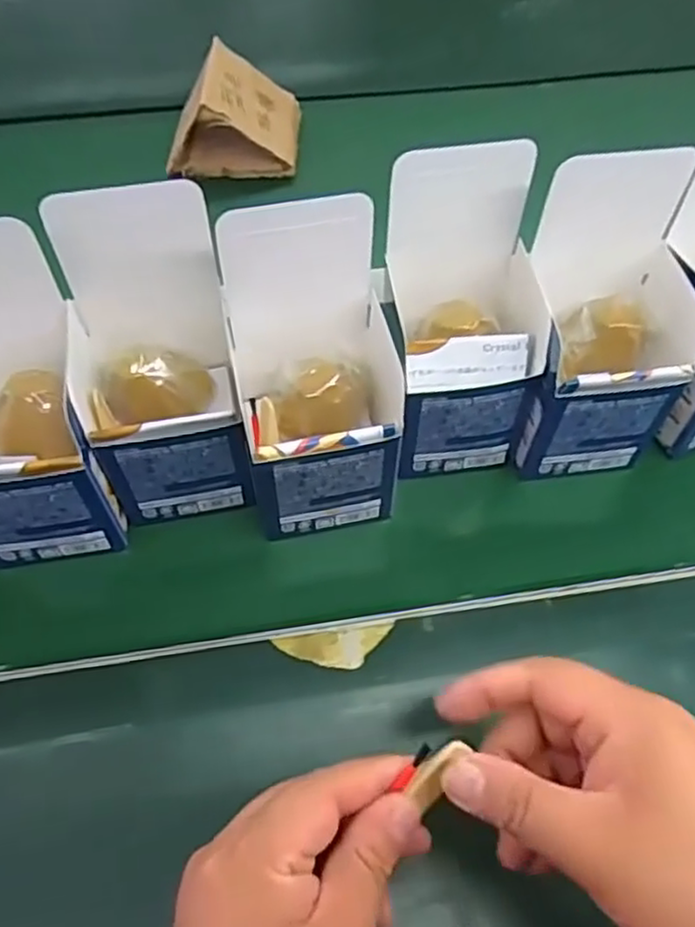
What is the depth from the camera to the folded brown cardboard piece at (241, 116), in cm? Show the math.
Opposite edges: (216, 37), (216, 178)
Actual size across the line of sight ≈ 12.6 cm
Apparent size = 178 − 37 = 141 px
Focal length ≈ 700 px
Distance from the camera = focal length × actual size ÷ apparent size = 700 × 12.6 ÷ 141 = 62.6 cm
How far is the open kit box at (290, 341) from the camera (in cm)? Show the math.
Opposite edges: (288, 203), (345, 525)
Actual size across the line of sight ≈ 18.6 cm
Apparent size = √((345 − 288)² + (525 − 203)²) = 327 px
Distance from the camera = focal length × actual size ÷ apparent size = 700 × 18.6 ÷ 327 = 39.8 cm
